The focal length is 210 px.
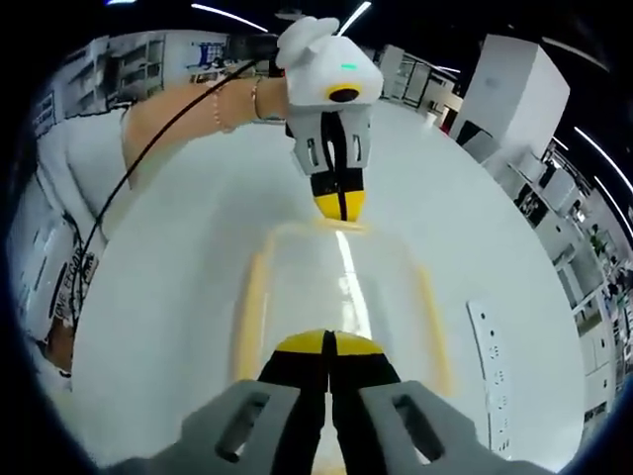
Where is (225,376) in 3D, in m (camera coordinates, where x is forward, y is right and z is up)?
(0.147, -0.094, -0.126)

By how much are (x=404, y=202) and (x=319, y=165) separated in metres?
0.254

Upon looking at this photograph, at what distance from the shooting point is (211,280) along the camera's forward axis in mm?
208

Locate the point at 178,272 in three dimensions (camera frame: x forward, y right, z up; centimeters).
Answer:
(20.2, -17.7, -3.8)

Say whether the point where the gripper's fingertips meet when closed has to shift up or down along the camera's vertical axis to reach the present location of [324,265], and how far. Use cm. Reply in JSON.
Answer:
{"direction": "up", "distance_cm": 2.5}

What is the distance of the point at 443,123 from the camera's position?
285.5cm

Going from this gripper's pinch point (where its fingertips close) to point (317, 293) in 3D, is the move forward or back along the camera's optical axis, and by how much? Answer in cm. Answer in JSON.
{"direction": "forward", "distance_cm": 9.9}

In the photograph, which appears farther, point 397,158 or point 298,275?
point 397,158

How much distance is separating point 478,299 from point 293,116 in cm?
35.2

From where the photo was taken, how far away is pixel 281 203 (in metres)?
0.313

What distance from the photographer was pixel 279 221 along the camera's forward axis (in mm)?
287

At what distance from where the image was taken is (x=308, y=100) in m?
0.128

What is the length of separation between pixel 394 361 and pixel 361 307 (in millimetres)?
73

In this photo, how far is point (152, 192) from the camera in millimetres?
278

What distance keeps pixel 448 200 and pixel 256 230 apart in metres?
0.432

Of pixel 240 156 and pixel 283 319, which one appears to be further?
pixel 240 156

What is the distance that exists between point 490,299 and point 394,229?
0.212 metres

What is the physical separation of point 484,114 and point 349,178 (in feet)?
10.340

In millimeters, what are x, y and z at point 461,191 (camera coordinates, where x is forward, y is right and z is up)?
(499, 387, 142)

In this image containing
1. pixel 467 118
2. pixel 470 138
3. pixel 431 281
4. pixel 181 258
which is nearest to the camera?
pixel 181 258

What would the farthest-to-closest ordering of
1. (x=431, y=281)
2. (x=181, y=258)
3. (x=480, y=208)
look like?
1. (x=480, y=208)
2. (x=431, y=281)
3. (x=181, y=258)

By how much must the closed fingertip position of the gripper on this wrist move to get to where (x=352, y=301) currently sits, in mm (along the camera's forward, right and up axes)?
(100, 18, -13)

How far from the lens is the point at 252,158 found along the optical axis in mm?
390

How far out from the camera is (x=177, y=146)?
395mm

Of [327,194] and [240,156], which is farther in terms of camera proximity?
[240,156]

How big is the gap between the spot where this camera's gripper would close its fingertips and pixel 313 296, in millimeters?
99

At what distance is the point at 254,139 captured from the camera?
1.504 ft
